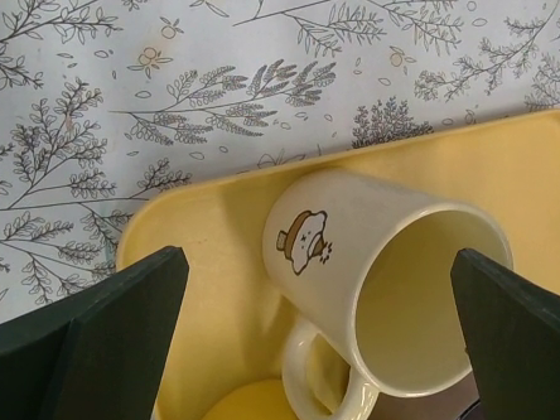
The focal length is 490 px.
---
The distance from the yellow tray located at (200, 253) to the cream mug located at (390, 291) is 10cm.
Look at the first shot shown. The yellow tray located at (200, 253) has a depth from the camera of 25cm.
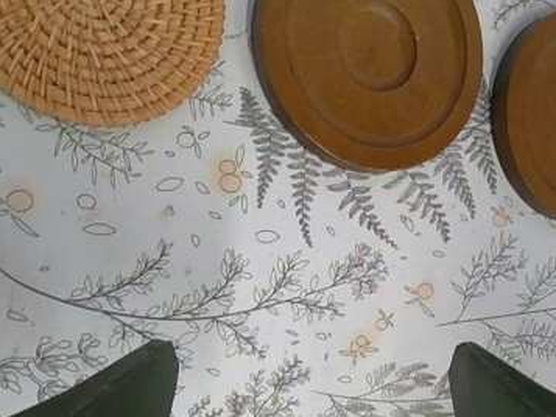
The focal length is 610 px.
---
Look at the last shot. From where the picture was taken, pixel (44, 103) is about 22cm away.
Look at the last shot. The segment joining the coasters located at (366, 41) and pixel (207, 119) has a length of 8cm.
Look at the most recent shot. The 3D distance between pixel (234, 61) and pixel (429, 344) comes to 16cm.
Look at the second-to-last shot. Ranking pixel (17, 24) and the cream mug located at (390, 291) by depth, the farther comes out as the cream mug located at (390, 291).
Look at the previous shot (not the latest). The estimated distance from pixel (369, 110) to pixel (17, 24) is 17cm.
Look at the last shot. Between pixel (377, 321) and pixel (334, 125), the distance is 9cm.
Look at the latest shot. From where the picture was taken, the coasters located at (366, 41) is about 27cm away.
